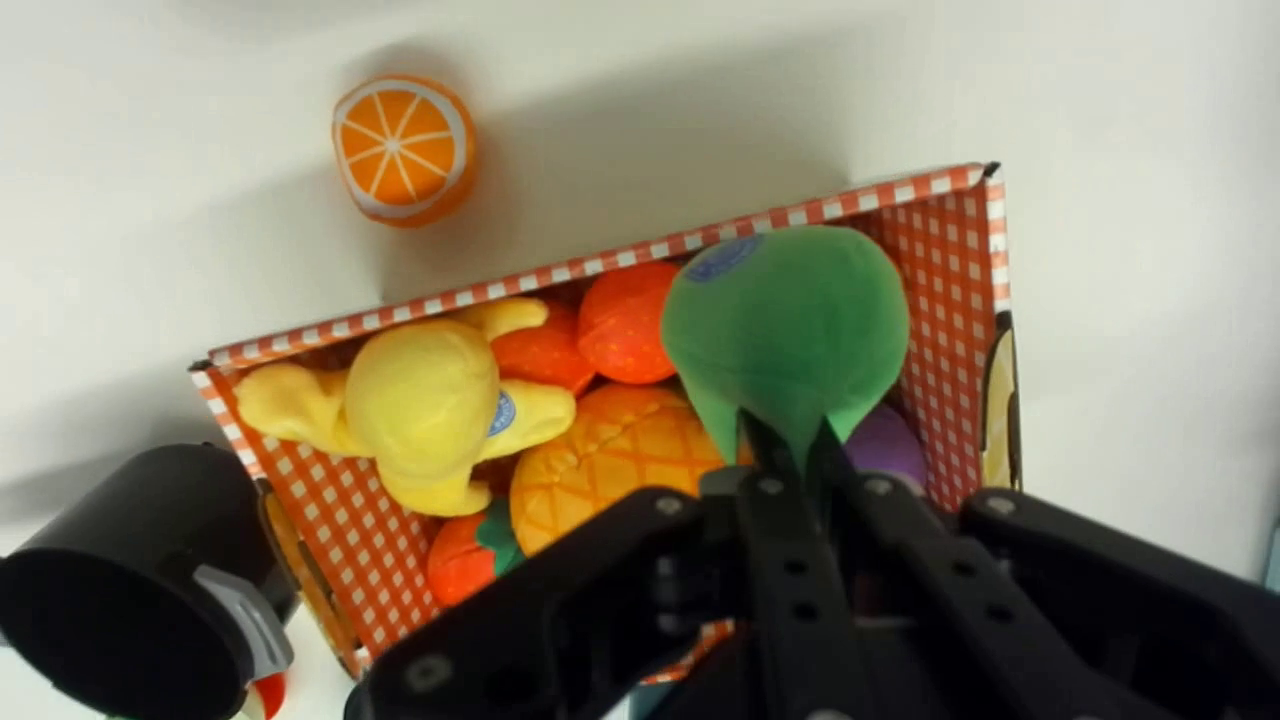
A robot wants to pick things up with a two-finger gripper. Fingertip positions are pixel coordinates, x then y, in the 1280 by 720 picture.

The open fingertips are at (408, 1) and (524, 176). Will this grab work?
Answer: No

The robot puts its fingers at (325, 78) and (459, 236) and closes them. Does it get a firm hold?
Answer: Yes

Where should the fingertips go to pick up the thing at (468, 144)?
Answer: [[354, 53], [474, 226]]

